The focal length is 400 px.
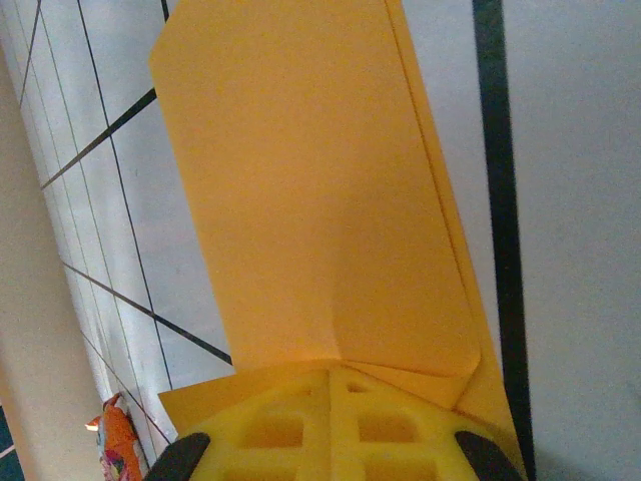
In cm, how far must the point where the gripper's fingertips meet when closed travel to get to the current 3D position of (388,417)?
2.5

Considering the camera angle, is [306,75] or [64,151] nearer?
[306,75]

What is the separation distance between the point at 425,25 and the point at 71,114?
0.284m

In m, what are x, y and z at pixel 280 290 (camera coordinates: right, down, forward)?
(-0.010, 0.012, 0.106)

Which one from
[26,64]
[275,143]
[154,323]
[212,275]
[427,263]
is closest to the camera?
[427,263]

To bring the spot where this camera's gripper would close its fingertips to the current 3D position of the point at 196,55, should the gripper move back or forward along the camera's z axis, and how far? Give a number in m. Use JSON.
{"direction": "forward", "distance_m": 0.018}

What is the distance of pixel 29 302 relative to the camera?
1.834ft

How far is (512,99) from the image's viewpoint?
51 mm

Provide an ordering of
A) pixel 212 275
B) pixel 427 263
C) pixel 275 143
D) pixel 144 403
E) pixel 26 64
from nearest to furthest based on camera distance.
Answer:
1. pixel 427 263
2. pixel 275 143
3. pixel 212 275
4. pixel 144 403
5. pixel 26 64

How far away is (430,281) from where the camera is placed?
0.068m

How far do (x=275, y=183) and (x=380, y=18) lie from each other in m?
0.045

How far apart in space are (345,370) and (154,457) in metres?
0.316

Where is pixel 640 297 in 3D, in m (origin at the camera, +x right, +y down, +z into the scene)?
(0.037, 0.006, 0.046)

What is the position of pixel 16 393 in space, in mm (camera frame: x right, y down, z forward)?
(-433, 211, 558)

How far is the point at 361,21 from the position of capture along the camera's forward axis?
2.60 inches

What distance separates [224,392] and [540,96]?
107 millimetres

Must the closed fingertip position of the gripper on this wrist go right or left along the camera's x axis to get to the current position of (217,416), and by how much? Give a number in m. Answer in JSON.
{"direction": "left", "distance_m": 0.020}

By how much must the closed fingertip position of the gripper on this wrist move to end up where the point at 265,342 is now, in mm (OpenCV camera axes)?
(-19, -5, 27)

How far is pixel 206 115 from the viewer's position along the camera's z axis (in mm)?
115

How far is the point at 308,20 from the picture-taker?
75mm

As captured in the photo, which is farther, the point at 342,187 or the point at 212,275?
the point at 212,275

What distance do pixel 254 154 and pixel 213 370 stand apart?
102 millimetres

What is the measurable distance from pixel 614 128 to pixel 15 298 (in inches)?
27.18

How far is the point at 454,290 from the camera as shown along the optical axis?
0.065 m

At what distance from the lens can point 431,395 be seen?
73mm

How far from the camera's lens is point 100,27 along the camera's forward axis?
0.570ft

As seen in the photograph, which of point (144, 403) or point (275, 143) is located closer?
point (275, 143)
